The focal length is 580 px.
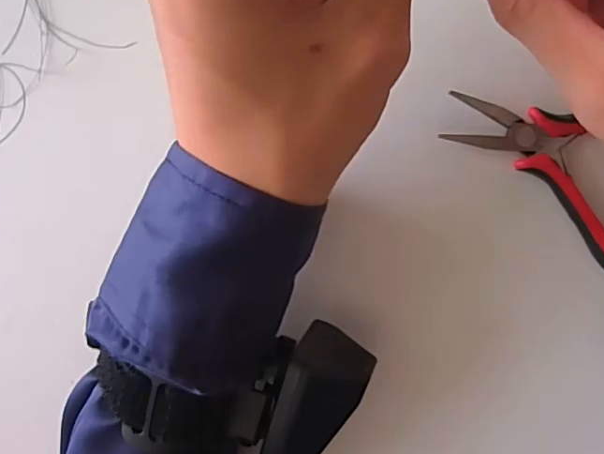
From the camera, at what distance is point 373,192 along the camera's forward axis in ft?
0.761

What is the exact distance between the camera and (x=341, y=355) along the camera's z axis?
0.670ft

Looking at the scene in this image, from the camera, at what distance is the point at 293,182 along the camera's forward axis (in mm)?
160

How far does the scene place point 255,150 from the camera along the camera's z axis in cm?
15.4

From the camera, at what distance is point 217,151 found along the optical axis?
158mm

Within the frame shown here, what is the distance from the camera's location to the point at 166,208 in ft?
0.559

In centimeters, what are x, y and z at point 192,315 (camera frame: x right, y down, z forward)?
(-3.3, 2.6, 16.9)

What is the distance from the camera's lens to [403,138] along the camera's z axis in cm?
22.9

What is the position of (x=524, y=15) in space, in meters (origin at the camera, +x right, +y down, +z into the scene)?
(0.060, -0.061, 0.145)

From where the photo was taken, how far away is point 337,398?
0.652 feet

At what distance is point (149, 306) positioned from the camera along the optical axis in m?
0.172
